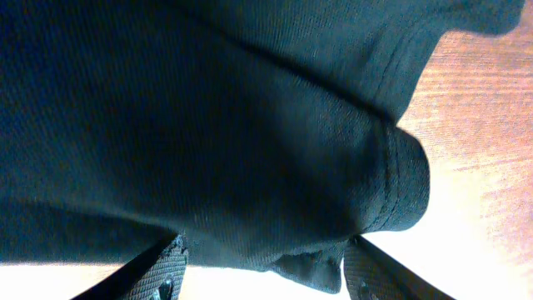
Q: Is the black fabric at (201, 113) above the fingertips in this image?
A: Yes.
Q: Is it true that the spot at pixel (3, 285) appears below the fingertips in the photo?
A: Yes.
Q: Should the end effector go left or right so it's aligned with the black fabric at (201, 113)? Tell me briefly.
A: Horizontally, the black fabric at (201, 113) is offset from the gripper to the left.
